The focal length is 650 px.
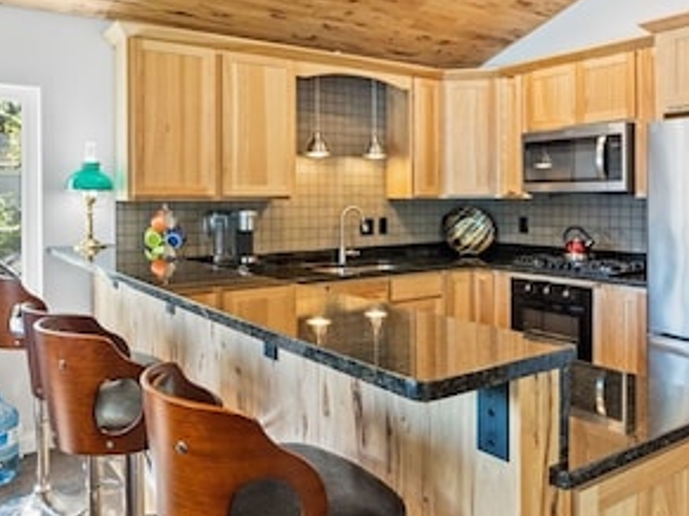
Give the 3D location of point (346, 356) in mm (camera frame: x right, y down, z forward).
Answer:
(2, 167, 1155)

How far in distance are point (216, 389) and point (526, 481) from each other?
4.37ft

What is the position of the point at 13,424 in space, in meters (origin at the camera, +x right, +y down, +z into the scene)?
(-1.75, 0.87, 3.46)

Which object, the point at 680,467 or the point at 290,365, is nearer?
the point at 680,467

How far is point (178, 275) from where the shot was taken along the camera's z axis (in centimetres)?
259

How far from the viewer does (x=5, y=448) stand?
135 inches

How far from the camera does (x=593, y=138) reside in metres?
4.05

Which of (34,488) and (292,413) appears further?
(34,488)

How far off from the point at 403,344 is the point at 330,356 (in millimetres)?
150

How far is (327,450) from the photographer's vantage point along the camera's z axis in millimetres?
1641

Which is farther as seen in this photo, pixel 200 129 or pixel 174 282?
pixel 200 129

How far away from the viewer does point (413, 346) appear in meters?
1.22

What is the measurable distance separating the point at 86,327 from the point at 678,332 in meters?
2.80

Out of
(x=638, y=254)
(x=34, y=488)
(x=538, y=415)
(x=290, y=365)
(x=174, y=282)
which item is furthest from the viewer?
(x=638, y=254)

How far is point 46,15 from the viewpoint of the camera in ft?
11.5

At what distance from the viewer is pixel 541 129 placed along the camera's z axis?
4370 millimetres

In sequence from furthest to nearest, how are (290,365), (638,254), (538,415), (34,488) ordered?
(638,254) → (34,488) → (290,365) → (538,415)

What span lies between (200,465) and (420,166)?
3.66m

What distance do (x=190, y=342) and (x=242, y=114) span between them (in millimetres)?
1843

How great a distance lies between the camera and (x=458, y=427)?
4.21ft

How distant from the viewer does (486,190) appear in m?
4.62

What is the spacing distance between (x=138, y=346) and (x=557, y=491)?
232 centimetres

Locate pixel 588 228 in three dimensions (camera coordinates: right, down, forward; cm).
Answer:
(168, -22, 456)
